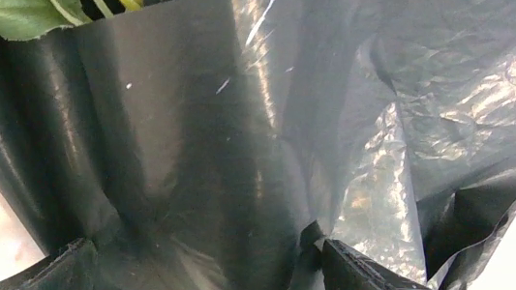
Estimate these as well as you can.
remaining stroke from the fingertips to the black wrapping sheet at (x=354, y=99) (m): 0.025
the black wrapping sheet at (x=354, y=99) left/right of gripper: right
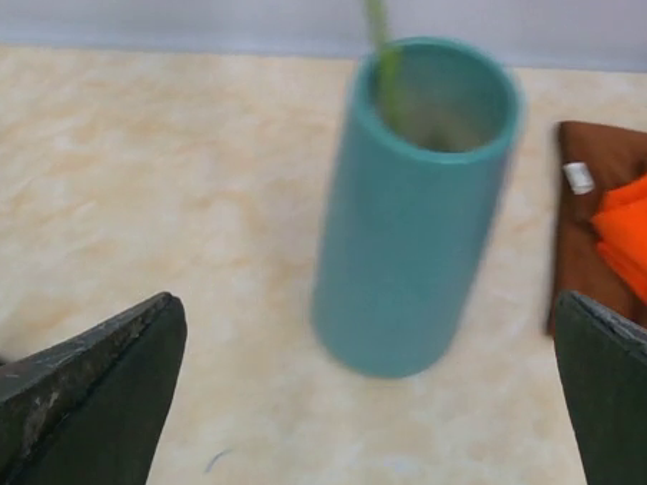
remaining stroke from the fingertips to the vase at (x=415, y=186) (m): 0.088
the vase at (x=415, y=186) left/right of gripper: right
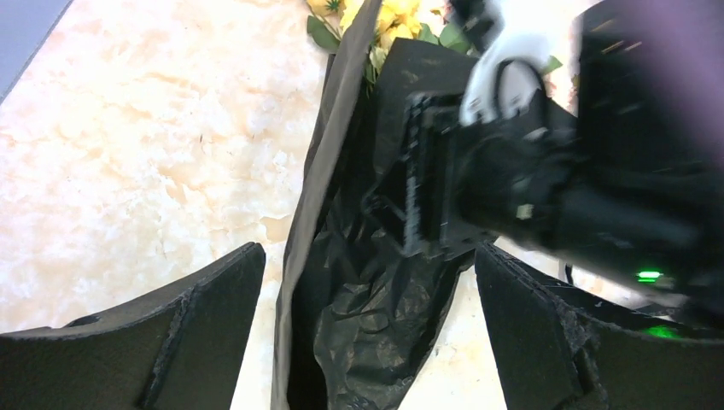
remaining stroke from the fingertips to the black wrapping sheet at (x=363, y=302) (m): 0.067
